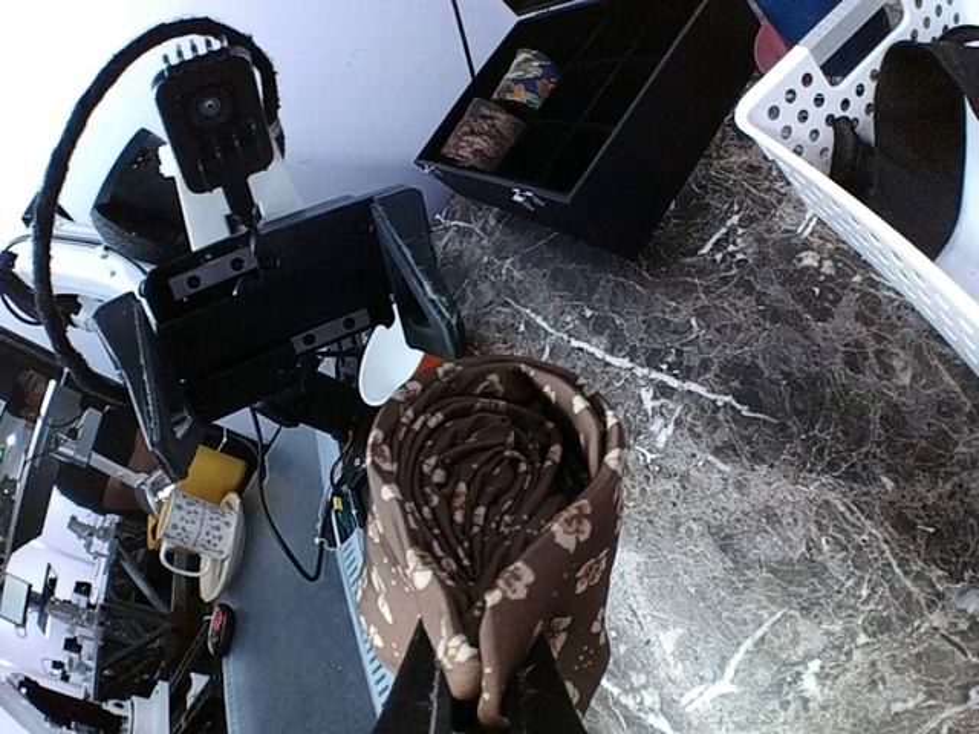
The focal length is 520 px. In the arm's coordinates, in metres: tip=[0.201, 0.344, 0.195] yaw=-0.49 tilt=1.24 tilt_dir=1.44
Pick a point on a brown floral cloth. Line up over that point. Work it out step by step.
Brown floral cloth: at (494, 454)
Spot straight below the gripper: (764, 643)
Error right in the picture ≈ 0.007 m (as if seen from straight overhead; perspective puts the point's pixel left of the landing spot)
Error up in the picture ≈ 0.038 m
Picture right, in the arm's axes = (cos(yaw), sin(yaw)) = (cos(-0.49), sin(-0.49)) = (0.882, -0.471)
Picture up, in the arm's axes = (-sin(yaw), cos(yaw)) = (0.471, 0.882)
Move = error right · picture right + error up · picture up = 0.007 · (0.882, -0.471) + 0.038 · (0.471, 0.882) = (0.024, 0.030) m
Goal = tip + move = (0.201, 0.344) + (0.024, 0.030) = (0.225, 0.374) m
Length of the move = √(0.024² + 0.030²) = 0.038 m
Lined up already (within 0.02 m)? 0.038 ≥ 0.02, so no
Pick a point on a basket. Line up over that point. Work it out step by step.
Basket: at (787, 107)
Spot straight below the gripper: (764, 643)
Error right in the picture ≈ 0.123 m
Error up in the picture ≈ 0.232 m
Picture right, in the arm's axes = (cos(yaw), sin(yaw)) = (cos(-0.49), sin(-0.49)) = (0.882, -0.471)
Picture up, in the arm's axes = (-sin(yaw), cos(yaw)) = (0.471, 0.882)
Move = error right · picture right + error up · picture up = 0.123 · (0.882, -0.471) + 0.232 · (0.471, 0.882) = (0.218, 0.147) m
Goal = tip + move = (0.201, 0.344) + (0.218, 0.147) = (0.419, 0.491) m
Length of the move = √(0.218² + 0.147²) = 0.263 m
Lined up already (within 0.02 m)? 0.263 ≥ 0.02, so no
